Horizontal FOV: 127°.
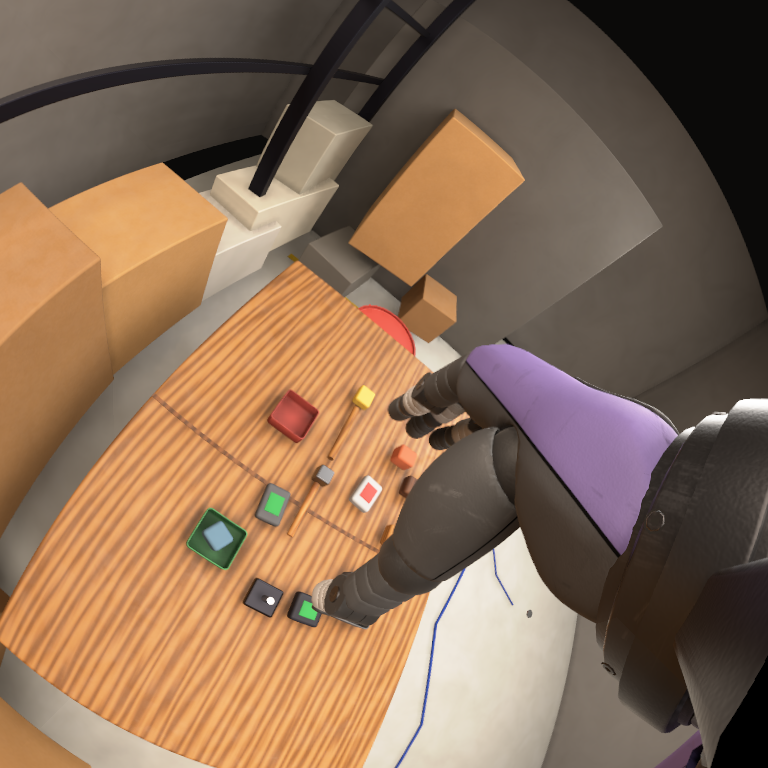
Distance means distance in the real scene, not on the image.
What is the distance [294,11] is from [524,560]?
442.9cm

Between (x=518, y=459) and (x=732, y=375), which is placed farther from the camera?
(x=732, y=375)

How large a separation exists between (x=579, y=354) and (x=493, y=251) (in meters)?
1.865

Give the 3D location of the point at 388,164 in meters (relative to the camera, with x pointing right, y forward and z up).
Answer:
(0.029, 1.894, 1.398)

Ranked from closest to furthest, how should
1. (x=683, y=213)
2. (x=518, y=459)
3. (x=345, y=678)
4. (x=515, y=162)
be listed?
1. (x=518, y=459)
2. (x=345, y=678)
3. (x=515, y=162)
4. (x=683, y=213)

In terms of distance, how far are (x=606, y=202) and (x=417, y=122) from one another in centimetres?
123.0

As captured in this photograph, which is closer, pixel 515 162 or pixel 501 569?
pixel 515 162

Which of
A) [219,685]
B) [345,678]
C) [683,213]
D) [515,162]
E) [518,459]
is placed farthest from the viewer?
[683,213]

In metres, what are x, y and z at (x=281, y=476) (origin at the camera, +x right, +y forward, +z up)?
(-0.245, 0.780, -0.221)

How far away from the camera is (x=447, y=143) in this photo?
50.55 inches

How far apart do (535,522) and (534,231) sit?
7.424 ft

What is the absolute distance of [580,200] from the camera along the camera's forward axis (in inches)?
64.16

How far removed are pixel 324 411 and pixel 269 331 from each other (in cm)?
27.9

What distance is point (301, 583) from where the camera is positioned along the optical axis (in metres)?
0.682

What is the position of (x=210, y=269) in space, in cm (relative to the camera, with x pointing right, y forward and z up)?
(-67.3, 117.3, 44.4)

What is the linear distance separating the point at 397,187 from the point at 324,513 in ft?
4.856

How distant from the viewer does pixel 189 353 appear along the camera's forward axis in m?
1.476

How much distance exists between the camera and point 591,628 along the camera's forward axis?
2030 mm

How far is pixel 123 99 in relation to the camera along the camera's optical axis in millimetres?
1055

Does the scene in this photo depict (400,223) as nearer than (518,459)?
No

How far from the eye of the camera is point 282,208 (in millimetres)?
1465

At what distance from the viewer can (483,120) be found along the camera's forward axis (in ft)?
4.980

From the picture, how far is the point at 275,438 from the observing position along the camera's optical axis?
81.5 centimetres
